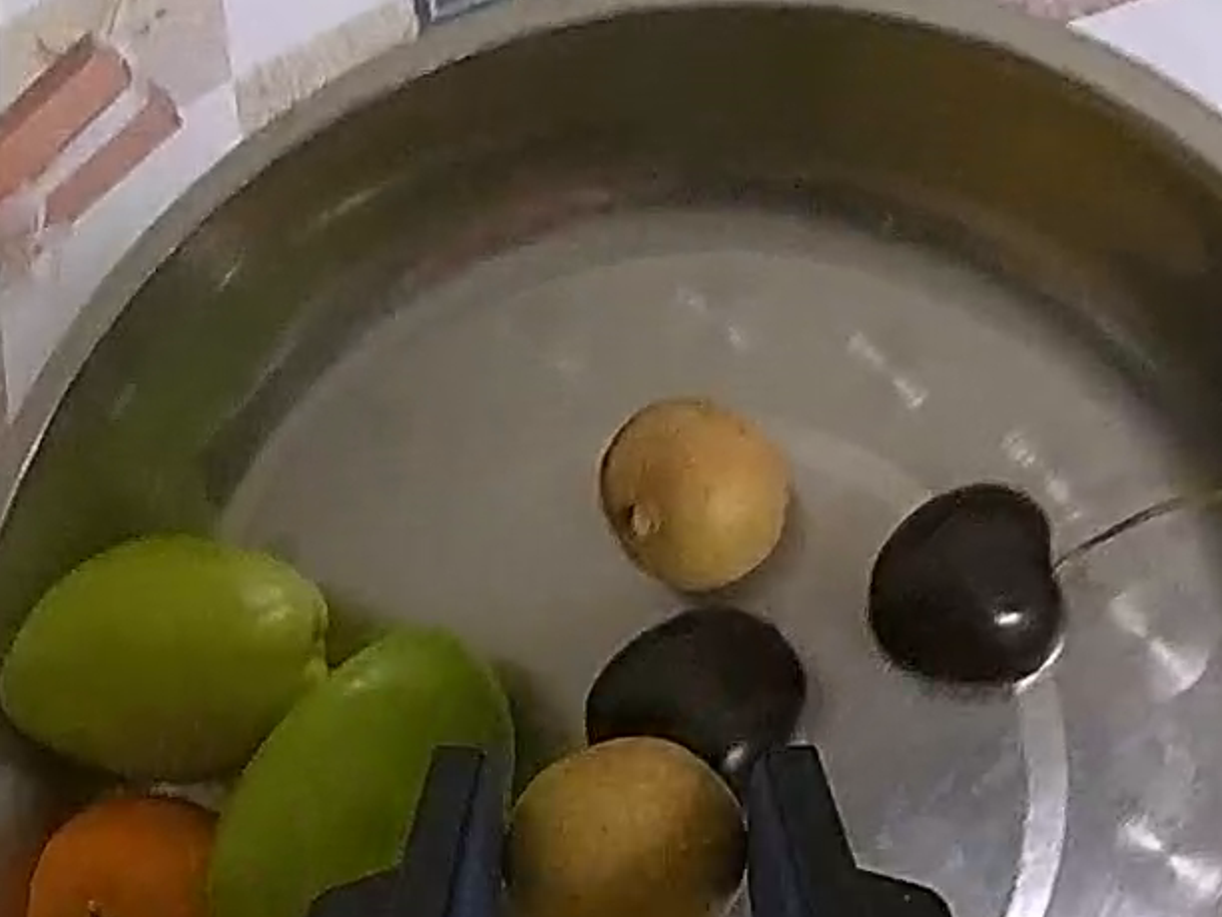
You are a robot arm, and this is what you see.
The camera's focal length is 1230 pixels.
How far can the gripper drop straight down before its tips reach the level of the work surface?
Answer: The tool tip's height over the work surface is 47 mm.
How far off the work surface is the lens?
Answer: The lens's height over the work surface is 176 mm.
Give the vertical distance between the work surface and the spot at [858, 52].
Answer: Measured up from the work surface, the spot at [858, 52] is at 26 mm.
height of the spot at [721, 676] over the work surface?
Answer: The spot at [721, 676] is 21 mm above the work surface.
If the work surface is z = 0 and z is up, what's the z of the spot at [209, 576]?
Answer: Relative to the work surface, the height of the spot at [209, 576] is 26 mm.
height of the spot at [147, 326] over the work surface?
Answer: The spot at [147, 326] is 27 mm above the work surface.
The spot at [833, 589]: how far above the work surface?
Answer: The spot at [833, 589] is 0 mm above the work surface.
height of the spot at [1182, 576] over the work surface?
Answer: The spot at [1182, 576] is 0 mm above the work surface.
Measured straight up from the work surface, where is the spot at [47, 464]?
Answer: The spot at [47, 464] is 28 mm above the work surface.
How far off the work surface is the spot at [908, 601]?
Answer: Measured up from the work surface, the spot at [908, 601] is at 16 mm.
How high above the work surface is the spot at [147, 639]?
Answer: The spot at [147, 639] is 31 mm above the work surface.
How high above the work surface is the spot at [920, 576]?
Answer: The spot at [920, 576] is 18 mm above the work surface.
